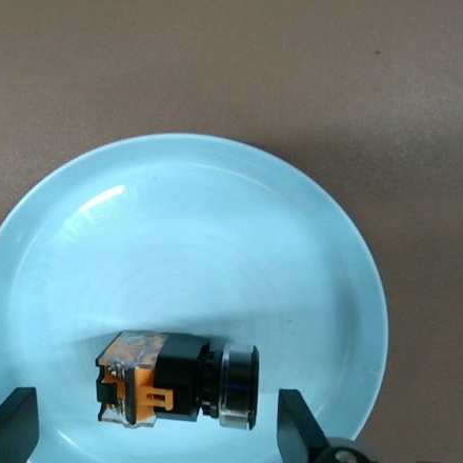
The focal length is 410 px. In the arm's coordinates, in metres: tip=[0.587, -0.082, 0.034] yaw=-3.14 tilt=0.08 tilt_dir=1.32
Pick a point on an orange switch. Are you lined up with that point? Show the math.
Orange switch: pixel (178, 380)
Spot straight below the gripper: (158, 406)
Offset right in the image: about 0.008 m
Offset up in the image: about 0.011 m
Image right, in the arm's axes = (cos(yaw), sin(yaw)) = (cos(-3.14), sin(-3.14)) = (-1.000, -0.002)
Image up, in the arm's axes = (-sin(yaw), cos(yaw)) = (0.002, -1.000)
Move = offset right * image right + offset up * image up = 0.008 * (-1.000, -0.002) + 0.011 * (0.002, -1.000) = (-0.008, -0.011) m
Goal = tip + move = (0.587, -0.082) + (-0.008, -0.011) = (0.579, -0.093) m
Length of the move = sqrt((-0.008)^2 + (-0.011)^2) = 0.014 m
Lined up (within 0.02 m)? 0.014 < 0.02, so yes
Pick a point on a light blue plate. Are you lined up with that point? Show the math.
Light blue plate: pixel (180, 221)
Spot straight below the gripper: (158, 406)
Offset right in the image: about 0.009 m
Offset up in the image: about 0.073 m
Image right, in the arm's axes = (cos(yaw), sin(yaw)) = (cos(-3.14), sin(-3.14)) = (-1.000, -0.002)
Image up, in the arm's axes = (-sin(yaw), cos(yaw)) = (0.002, -1.000)
Move = offset right * image right + offset up * image up = 0.009 * (-1.000, -0.002) + 0.073 * (0.002, -1.000) = (-0.009, -0.073) m
Goal = tip + move = (0.587, -0.082) + (-0.009, -0.073) = (0.578, -0.155) m
Length of the move = sqrt((-0.009)^2 + (-0.073)^2) = 0.074 m
Lined up (within 0.02 m)? 0.074 >= 0.02, so no
